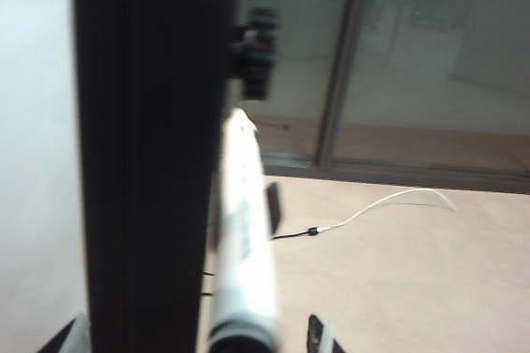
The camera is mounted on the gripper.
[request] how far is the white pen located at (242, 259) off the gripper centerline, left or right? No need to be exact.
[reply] 1 centimetre to the right.
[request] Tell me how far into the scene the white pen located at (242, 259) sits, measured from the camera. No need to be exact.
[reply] 10 centimetres from the camera.
